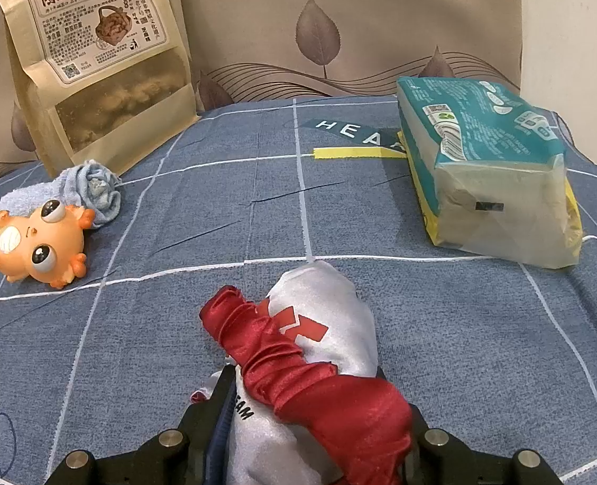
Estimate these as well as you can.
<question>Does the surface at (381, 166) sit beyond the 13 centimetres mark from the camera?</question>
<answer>yes</answer>
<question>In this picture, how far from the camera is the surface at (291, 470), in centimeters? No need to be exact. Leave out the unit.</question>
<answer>7</answer>
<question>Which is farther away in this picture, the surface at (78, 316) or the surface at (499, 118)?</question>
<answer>surface at (499, 118)</answer>
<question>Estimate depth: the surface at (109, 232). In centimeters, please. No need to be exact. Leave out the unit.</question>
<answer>20</answer>
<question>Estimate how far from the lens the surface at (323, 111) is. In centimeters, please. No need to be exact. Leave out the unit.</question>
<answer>33</answer>
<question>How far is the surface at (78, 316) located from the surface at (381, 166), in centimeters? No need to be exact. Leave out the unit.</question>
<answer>23</answer>
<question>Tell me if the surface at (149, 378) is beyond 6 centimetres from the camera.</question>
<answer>yes</answer>
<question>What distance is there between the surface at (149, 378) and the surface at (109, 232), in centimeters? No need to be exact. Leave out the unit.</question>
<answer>13</answer>
